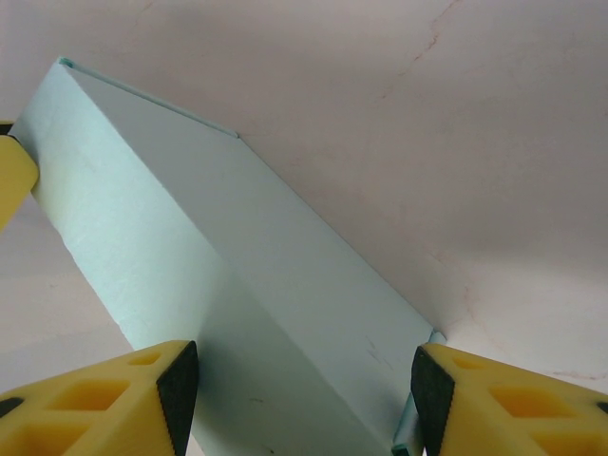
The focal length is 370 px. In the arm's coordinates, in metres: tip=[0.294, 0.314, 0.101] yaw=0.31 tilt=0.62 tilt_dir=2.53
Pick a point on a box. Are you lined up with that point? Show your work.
Box: at (238, 267)
Spot straight below the gripper: (307, 361)
Error right in the image ≈ -0.017 m
Error up in the image ≈ 0.023 m
Image right, in the arm's axes = (cos(yaw), sin(yaw)) = (cos(0.31), sin(0.31)) = (0.952, 0.305)
Image up, in the arm's axes = (-sin(yaw), cos(yaw)) = (-0.305, 0.952)
Move = error right * image right + error up * image up = -0.017 * (0.952, 0.305) + 0.023 * (-0.305, 0.952) = (-0.023, 0.017) m
New position = tip + move = (0.294, 0.314) + (-0.023, 0.017) = (0.271, 0.331) m
Distance to move = sqrt((-0.023)^2 + 0.017^2) = 0.029 m
Lined up (within 0.02 m)? 0.029 >= 0.02, so no
